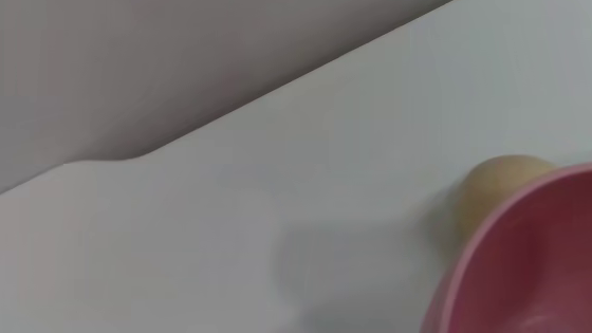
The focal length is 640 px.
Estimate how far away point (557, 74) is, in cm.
39.9
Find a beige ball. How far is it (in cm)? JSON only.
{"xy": [499, 184], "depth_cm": 31.3}
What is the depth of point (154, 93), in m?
0.419
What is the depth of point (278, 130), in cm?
41.2
